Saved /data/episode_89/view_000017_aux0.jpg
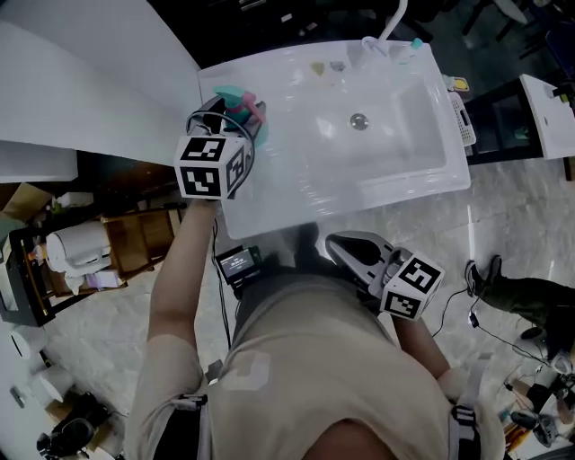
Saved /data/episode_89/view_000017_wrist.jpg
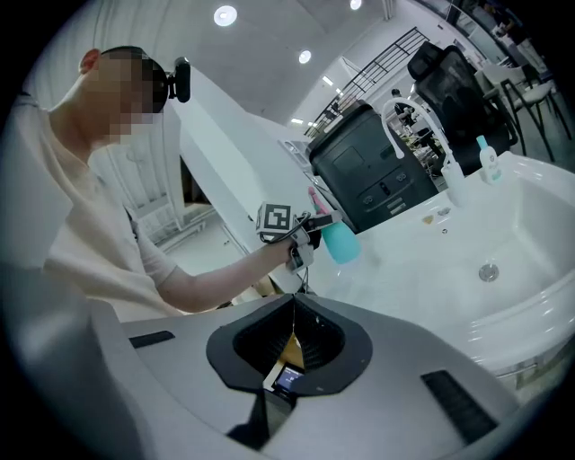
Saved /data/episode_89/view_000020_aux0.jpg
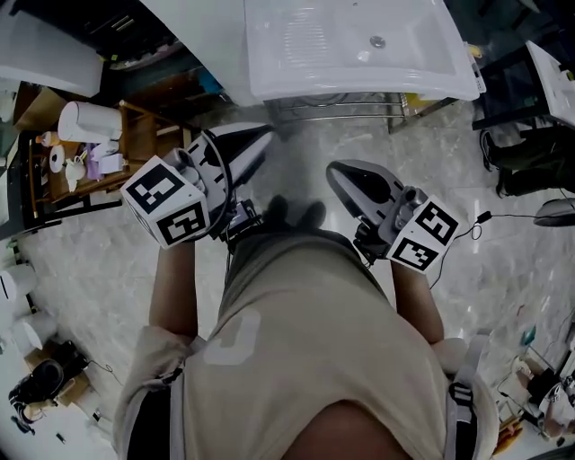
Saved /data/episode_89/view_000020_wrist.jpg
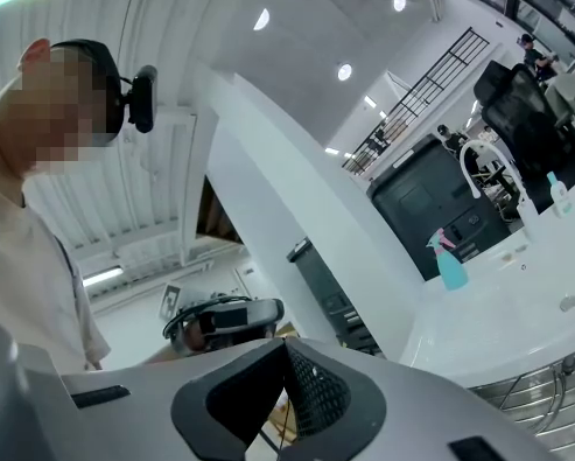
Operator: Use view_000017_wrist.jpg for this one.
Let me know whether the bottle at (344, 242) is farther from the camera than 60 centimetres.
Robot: Nope.
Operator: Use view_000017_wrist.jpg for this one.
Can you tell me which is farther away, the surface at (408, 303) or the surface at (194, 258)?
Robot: The surface at (194, 258) is farther.
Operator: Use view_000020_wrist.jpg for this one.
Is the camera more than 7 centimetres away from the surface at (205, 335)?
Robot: Yep.
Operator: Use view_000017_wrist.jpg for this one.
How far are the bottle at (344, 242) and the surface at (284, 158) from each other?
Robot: About 44.7 centimetres, straight-line.
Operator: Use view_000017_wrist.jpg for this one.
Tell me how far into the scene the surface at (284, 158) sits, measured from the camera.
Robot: Close to 55.6 centimetres.
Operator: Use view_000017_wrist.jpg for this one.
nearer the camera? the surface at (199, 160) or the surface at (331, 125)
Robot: The surface at (331, 125) is nearer the lens.
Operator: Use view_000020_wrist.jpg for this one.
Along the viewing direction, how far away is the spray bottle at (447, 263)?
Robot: 43.9 centimetres from the camera.
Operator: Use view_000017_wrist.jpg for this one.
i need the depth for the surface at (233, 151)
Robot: The surface at (233, 151) sits about 43.4 centimetres away.
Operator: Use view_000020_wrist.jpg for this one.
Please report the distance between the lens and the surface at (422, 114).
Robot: Estimated at 401.6 centimetres.
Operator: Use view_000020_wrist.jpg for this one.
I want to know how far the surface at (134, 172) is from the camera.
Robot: It's roughly 146.9 centimetres from the lens.
